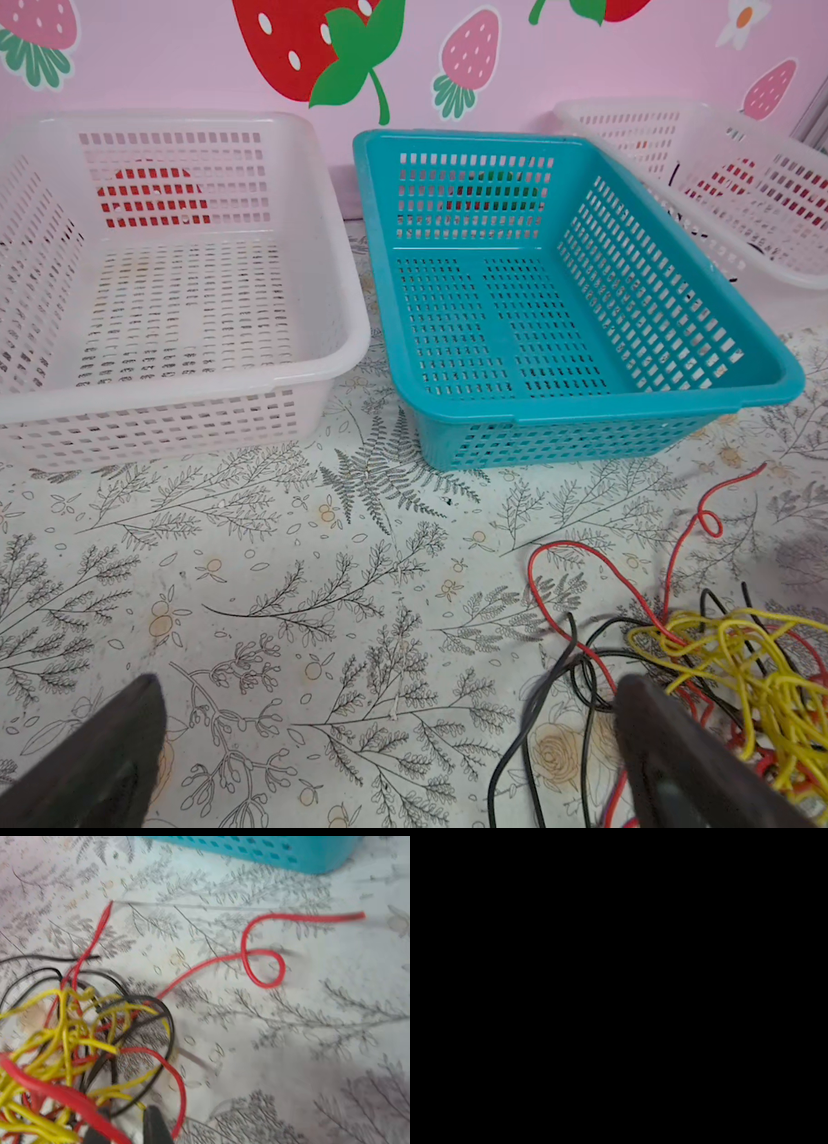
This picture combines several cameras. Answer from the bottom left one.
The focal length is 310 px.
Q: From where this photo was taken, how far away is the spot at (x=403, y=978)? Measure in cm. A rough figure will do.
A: 17 cm.
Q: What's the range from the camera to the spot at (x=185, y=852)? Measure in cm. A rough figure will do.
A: 25 cm.
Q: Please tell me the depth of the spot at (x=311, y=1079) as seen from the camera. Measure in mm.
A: 166 mm.
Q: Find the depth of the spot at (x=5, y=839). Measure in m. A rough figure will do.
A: 0.37 m.
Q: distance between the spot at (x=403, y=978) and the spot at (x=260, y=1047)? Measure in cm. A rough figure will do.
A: 7 cm.
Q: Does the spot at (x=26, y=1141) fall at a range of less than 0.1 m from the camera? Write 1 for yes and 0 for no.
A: 0
